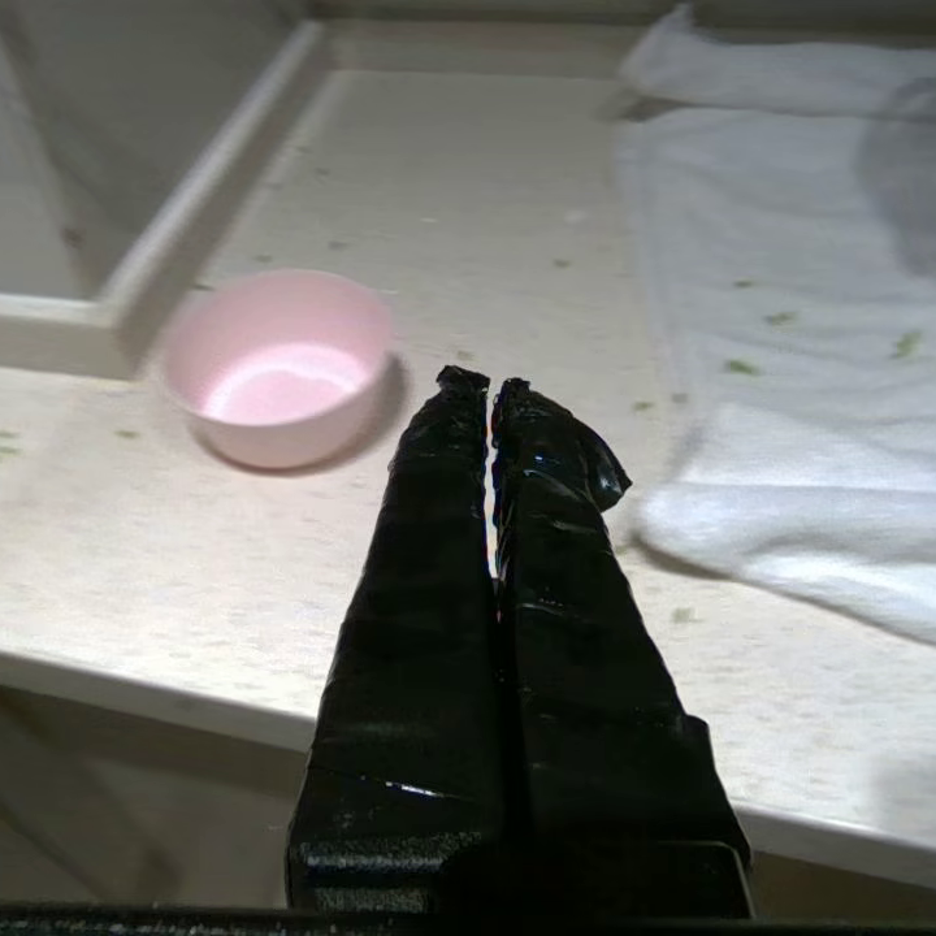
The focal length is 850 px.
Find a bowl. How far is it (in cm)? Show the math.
Location: (278, 346)
Endpoints: (164, 369), (385, 369)
Apparent span = 385 - 164 = 221 px
Actual span ≈ 11.4 cm
Distance = focal length * actual span / apparent span = 850 * 11.4 / 221 = 43.8 cm
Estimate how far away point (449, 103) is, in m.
0.679
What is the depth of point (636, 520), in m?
0.382
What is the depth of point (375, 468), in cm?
42.6
